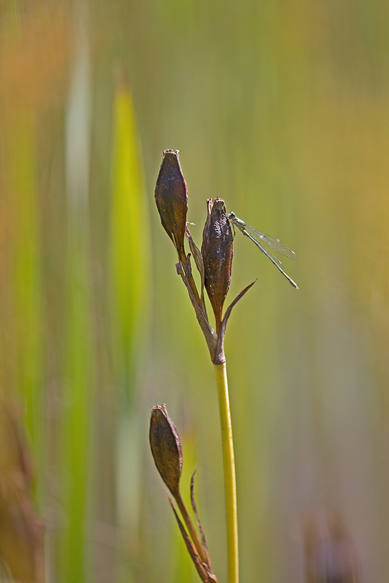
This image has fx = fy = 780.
required jaw opening for the dried seed pod seen at (216,255) = 1 centimetre
longest extent of the dried seed pod seen at (216,255) = 5 centimetres
viewer distance to the dried seed pod seen at (216,255) = 28 centimetres
